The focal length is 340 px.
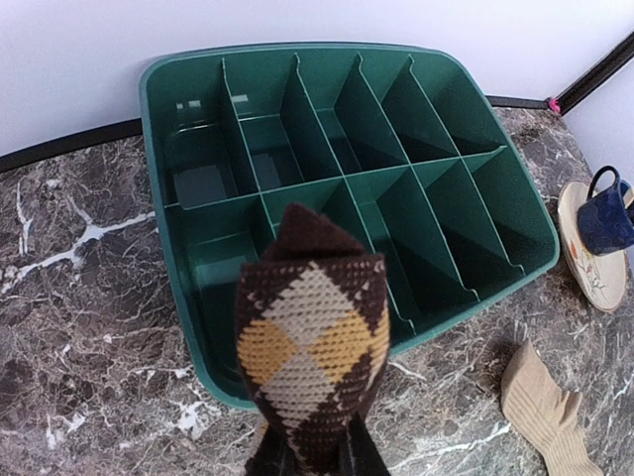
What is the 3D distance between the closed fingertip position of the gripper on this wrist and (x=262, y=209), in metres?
0.144

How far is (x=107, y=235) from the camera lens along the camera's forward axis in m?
0.238

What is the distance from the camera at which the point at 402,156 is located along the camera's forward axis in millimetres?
254

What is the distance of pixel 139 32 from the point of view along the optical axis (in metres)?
0.200

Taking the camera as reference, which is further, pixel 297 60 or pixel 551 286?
pixel 551 286

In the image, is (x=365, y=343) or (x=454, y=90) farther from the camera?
(x=454, y=90)

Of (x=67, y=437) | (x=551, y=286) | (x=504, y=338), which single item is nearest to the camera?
(x=67, y=437)

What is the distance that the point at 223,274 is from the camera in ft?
0.823

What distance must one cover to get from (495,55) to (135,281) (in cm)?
48.6

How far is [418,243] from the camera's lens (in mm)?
265

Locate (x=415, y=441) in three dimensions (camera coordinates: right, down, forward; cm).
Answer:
(9.1, 17.2, 24.4)

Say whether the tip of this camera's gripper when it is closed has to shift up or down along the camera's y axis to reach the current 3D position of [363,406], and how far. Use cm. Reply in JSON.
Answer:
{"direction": "up", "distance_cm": 1.7}

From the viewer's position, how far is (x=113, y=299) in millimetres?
224

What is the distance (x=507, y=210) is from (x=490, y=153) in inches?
2.30

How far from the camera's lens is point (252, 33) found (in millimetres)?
245

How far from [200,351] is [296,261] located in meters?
0.112

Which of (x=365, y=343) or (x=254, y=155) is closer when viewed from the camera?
(x=365, y=343)

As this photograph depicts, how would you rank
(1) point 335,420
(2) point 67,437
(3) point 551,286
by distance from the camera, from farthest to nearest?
1. (3) point 551,286
2. (2) point 67,437
3. (1) point 335,420

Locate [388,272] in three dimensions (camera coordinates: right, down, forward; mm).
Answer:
(69, 29, 286)

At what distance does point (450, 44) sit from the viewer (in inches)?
12.70

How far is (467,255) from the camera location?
28.5 centimetres

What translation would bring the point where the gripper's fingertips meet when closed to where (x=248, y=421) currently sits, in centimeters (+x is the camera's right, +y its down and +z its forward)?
(-4.7, 7.9, 12.8)

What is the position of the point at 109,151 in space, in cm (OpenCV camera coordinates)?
(-17.7, -7.8, 26.0)

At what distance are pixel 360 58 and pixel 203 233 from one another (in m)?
0.196

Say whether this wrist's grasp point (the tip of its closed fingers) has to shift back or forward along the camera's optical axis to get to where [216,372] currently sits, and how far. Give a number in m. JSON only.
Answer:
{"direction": "forward", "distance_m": 0.081}

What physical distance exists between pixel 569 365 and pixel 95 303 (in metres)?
0.503

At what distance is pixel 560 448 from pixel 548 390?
84mm
